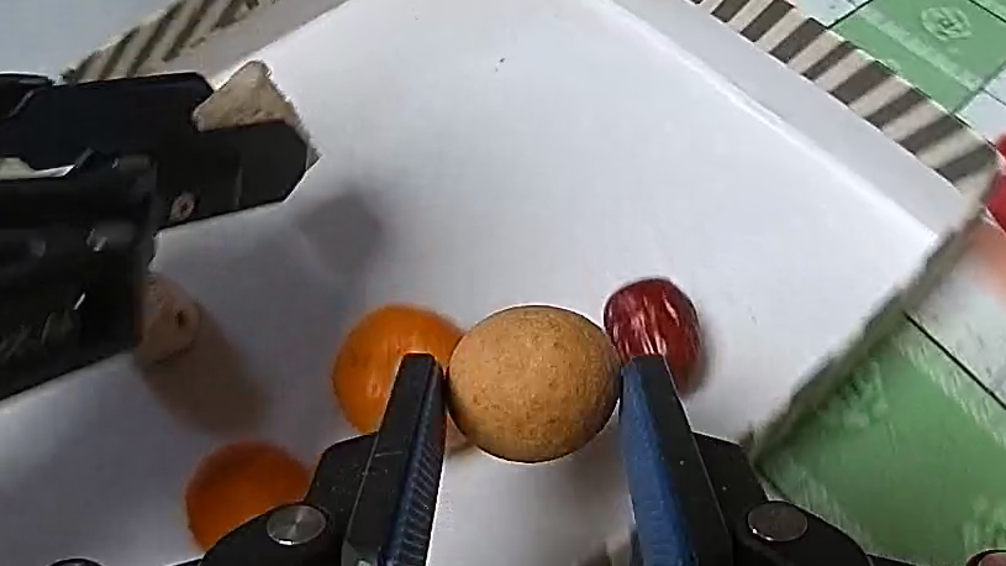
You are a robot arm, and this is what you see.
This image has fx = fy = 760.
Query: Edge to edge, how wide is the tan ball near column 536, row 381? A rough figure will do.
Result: about 1 inch
